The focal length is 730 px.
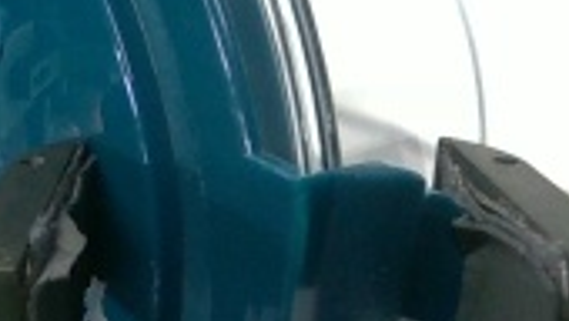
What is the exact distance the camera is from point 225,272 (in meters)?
0.079

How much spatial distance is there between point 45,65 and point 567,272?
7.5cm

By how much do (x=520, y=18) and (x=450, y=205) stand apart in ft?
1.117

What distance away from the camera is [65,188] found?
0.084 m

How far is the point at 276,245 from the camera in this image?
2.85 inches

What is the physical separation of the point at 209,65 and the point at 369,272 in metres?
0.027

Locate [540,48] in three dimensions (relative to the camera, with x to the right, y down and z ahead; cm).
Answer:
(12.9, -5.8, 38.9)

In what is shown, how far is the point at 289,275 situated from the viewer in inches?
2.84

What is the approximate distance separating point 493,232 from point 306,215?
0.023m

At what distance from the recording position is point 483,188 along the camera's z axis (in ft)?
0.287

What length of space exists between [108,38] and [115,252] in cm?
2.8

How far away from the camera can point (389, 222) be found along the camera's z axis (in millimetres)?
77

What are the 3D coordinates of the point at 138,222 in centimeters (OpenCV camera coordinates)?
(-1.8, 0.8, 8.7)

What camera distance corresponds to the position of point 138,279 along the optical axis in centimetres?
8.9

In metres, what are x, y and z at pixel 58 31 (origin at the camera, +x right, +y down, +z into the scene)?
(-0.032, -0.018, 0.098)

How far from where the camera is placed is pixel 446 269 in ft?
0.288

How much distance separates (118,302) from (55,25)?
3.9 cm

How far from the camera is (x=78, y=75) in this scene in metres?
0.096
